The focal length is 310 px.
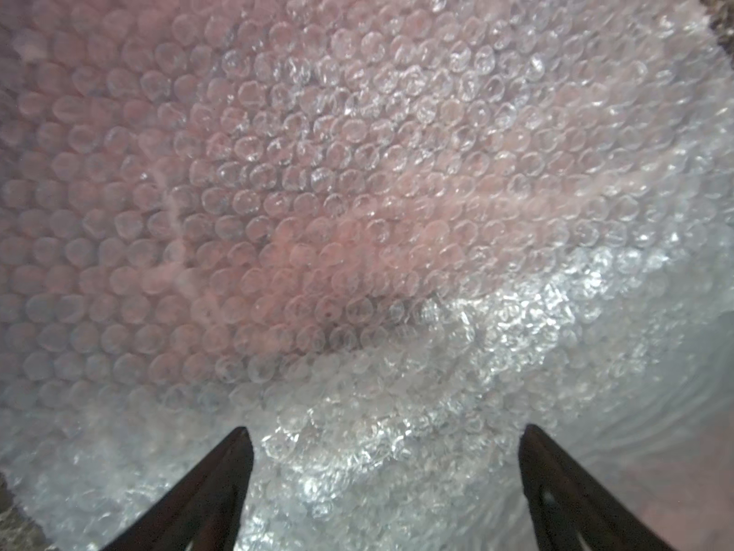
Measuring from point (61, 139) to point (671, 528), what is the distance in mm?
302

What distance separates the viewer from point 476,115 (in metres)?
0.116

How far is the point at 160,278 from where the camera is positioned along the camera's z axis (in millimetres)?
117

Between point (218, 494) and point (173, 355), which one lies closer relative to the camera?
point (218, 494)

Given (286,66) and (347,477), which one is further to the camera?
(347,477)

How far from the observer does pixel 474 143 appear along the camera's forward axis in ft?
0.384

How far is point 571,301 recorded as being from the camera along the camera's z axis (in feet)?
0.423

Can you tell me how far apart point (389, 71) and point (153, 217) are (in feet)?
0.324

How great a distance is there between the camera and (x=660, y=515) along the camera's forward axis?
0.145 metres

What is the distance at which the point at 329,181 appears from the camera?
4.56 inches

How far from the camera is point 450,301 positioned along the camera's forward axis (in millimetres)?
126

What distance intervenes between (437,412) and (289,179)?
0.107m

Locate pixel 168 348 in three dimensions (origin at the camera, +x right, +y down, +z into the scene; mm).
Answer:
(-74, 25, 120)

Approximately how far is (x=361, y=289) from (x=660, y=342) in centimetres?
13.9

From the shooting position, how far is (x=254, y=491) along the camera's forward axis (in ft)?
0.423

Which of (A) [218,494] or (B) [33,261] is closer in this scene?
(A) [218,494]

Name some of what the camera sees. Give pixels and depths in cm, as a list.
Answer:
- bubble wrap (332,191): 11.7 cm

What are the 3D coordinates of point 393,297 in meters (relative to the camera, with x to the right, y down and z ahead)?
(0.011, 0.008, 0.124)
